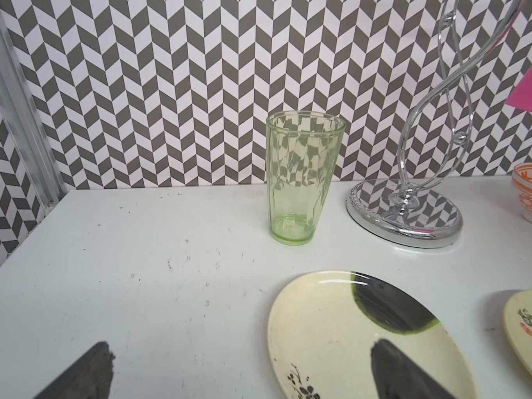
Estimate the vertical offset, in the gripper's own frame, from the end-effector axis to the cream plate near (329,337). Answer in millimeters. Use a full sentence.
For the arm to point straight at the cream plate near (329,337), its up/down shift in the gripper's frame is 120 mm down.

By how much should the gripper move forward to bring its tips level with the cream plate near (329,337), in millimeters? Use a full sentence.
The along-axis distance from the fingertips to the cream plate works out to 95 mm.

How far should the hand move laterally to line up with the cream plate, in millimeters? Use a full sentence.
I need to move sideways to line up with the cream plate, and the move is 89 mm right.

